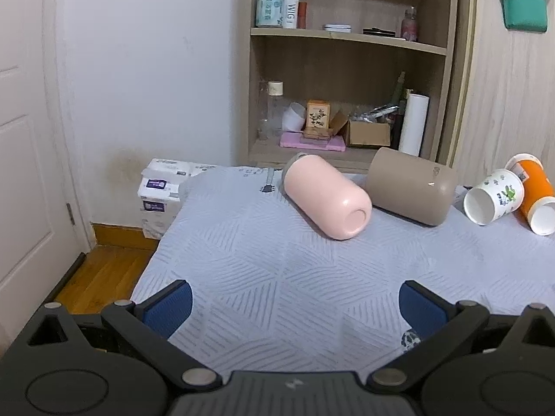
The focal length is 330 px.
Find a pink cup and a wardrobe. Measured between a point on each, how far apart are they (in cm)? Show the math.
Pink cup: pixel (332, 201), depth ≈ 32.4 cm
Wardrobe: pixel (540, 91), depth ≈ 59.0 cm
Offset in the image plane ≈ 64.1 cm
Depth offset = 59.0 - 32.4 = 26.6 cm
Total distance = sqrt(offset in the image plane^2 + depth offset^2) = sqrt(64.1^2 + 26.6^2) = 69.4 cm
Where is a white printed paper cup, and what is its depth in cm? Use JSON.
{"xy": [496, 197], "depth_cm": 36.3}
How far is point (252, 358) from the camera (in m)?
0.204
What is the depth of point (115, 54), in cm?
100.0
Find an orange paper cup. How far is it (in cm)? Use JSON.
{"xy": [544, 212], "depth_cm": 36.2}
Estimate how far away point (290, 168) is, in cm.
38.5
